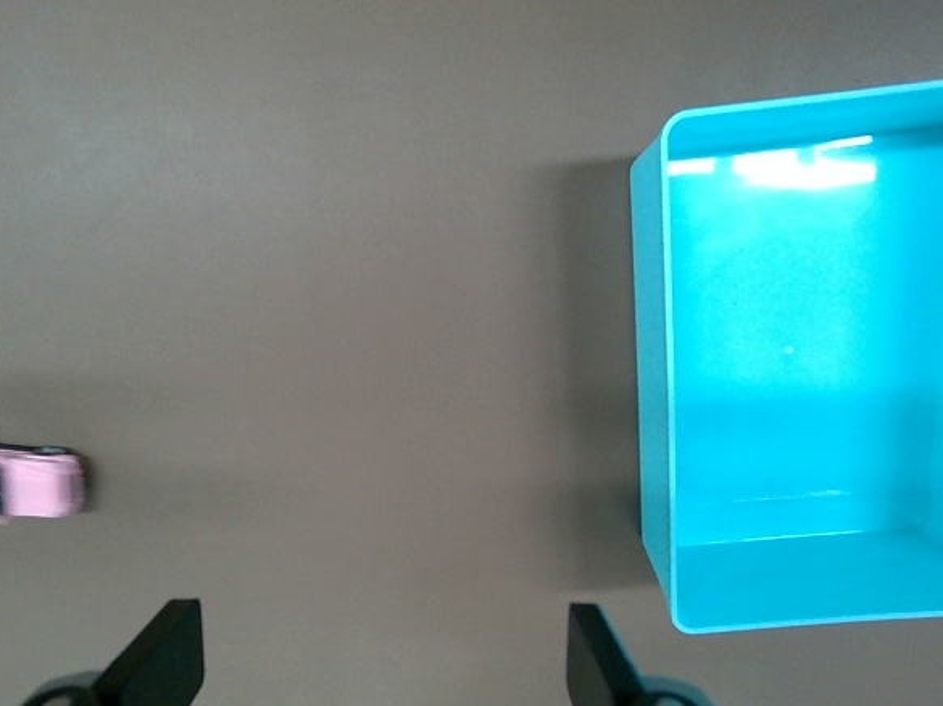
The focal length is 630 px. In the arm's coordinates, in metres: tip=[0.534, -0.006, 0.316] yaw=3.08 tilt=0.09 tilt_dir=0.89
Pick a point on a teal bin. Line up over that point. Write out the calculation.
Teal bin: pixel (787, 216)
Going straight down, the gripper lands at: (433, 389)
Error right in the picture ≈ 0.255 m
Error up in the picture ≈ 0.127 m
Picture right, in the arm's axes = (cos(yaw), sin(yaw)) = (cos(3.08), sin(3.08)) = (-0.998, 0.062)
Picture up, in the arm's axes = (-sin(yaw), cos(yaw)) = (-0.062, -0.998)
Move = error right × picture right + error up × picture up = 0.255 × (-0.998, 0.062) + 0.127 × (-0.062, -0.998) = (-0.262, -0.111) m
New position = tip + move = (0.534, -0.006) + (-0.262, -0.111) = (0.272, -0.117) m
Distance to move = √((-0.262)² + (-0.111)²) = 0.285 m
Lined up before the move (within 0.02 m)? 0.285 ≥ 0.02, so no
